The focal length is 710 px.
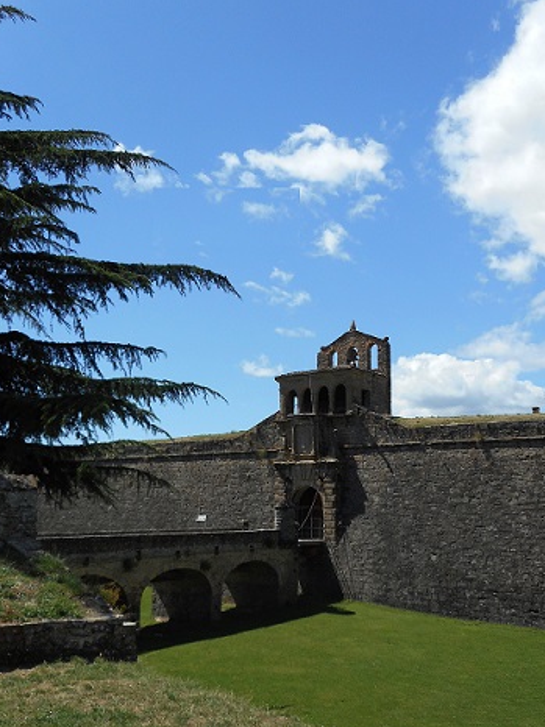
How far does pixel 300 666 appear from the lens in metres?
15.0

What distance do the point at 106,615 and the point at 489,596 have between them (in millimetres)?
14129

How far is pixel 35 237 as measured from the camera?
12.2 meters

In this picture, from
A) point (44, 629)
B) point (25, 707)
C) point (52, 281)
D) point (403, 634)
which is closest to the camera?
point (25, 707)

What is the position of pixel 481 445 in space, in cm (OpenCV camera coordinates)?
(648, 255, 2160)

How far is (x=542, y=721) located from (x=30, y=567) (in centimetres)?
867

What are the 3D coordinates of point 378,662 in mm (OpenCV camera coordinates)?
(2354, 6637, 15362)

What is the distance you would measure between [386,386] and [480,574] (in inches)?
367

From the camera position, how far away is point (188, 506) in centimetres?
3005

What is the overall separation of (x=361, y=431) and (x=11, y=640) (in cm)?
1775

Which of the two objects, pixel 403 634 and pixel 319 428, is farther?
pixel 319 428

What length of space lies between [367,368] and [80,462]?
54.5ft

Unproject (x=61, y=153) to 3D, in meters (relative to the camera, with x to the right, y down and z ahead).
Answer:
(-3.68, -3.66, 12.71)

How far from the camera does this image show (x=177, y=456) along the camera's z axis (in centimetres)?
3084

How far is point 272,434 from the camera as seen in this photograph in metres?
28.3

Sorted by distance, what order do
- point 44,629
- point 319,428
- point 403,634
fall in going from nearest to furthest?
point 44,629, point 403,634, point 319,428

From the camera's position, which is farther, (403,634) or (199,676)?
(403,634)

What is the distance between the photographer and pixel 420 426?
2337 centimetres

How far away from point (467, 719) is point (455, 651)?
18.4 ft

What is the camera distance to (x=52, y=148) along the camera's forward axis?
12.7 meters

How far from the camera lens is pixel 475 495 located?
21432 mm

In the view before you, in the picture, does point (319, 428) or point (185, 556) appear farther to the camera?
point (319, 428)

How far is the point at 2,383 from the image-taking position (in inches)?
509
